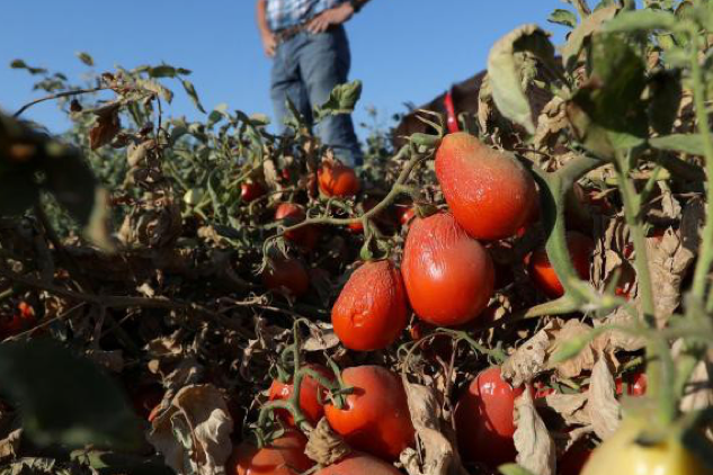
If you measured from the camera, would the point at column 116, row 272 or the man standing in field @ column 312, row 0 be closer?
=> Closer: the point at column 116, row 272
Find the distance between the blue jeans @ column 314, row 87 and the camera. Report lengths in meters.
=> That's 3.602 meters.
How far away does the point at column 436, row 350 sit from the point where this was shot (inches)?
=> That's 55.3 inches.
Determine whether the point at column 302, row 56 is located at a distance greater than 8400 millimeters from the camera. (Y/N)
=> N
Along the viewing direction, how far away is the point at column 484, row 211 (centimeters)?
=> The depth is 125.1 centimeters.
